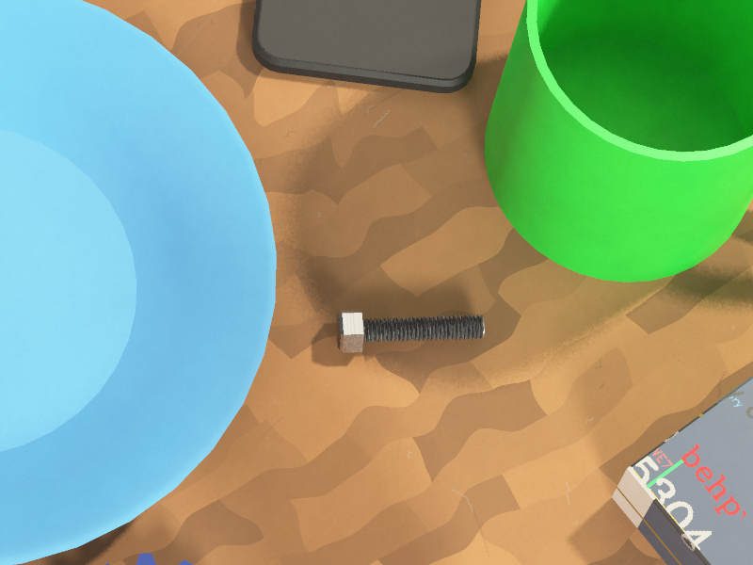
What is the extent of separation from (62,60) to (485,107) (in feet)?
0.45

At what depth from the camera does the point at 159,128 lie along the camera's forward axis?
3.371 feet

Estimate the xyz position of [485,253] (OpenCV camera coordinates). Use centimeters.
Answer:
(3.5, -0.9, 104.0)

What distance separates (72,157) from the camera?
1033 millimetres

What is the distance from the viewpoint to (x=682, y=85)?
106.6 cm

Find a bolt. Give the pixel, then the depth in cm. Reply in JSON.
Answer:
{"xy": [403, 329], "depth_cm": 101.7}

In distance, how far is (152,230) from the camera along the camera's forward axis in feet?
3.36

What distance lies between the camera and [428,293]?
3.389 ft

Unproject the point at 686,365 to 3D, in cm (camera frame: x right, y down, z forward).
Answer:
(9.8, 2.6, 103.3)

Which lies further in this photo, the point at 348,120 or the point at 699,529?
the point at 348,120

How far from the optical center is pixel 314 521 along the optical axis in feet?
3.28

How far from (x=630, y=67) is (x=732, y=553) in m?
0.18

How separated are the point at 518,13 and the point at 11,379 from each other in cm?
21.1

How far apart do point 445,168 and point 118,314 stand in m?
0.12

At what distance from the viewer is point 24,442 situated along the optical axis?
1.00 m

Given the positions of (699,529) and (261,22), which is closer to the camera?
(699,529)

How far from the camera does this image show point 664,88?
1065 mm
